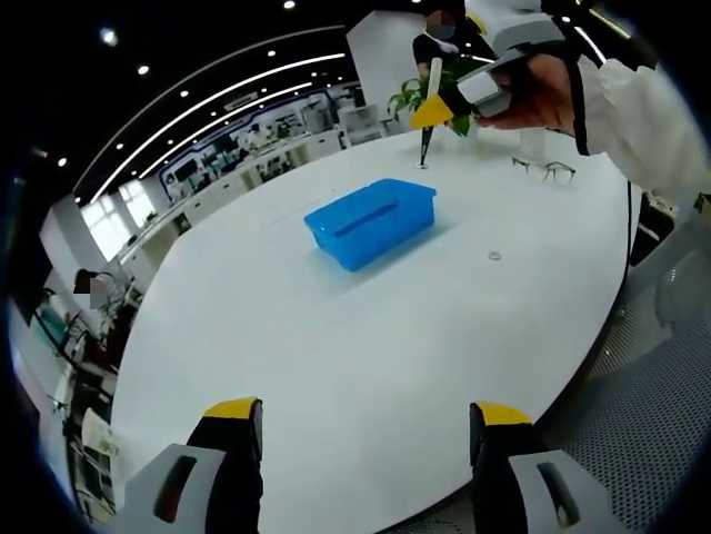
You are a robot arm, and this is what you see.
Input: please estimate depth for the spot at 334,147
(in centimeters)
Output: 229.9 cm.
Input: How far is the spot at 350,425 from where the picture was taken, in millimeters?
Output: 164 mm.
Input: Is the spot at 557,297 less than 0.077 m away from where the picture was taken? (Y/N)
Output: N.
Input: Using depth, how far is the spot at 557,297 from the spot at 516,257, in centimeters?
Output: 7.6 cm.
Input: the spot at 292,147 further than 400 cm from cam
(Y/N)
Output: N.
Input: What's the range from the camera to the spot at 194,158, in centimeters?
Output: 359.9 cm.
